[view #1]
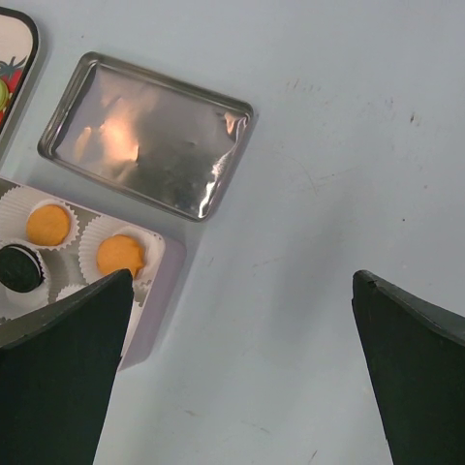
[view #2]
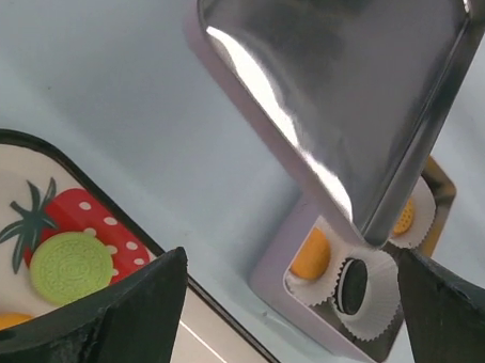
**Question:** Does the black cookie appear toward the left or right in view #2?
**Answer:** Right

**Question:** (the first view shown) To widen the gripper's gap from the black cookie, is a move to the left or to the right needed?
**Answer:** Right

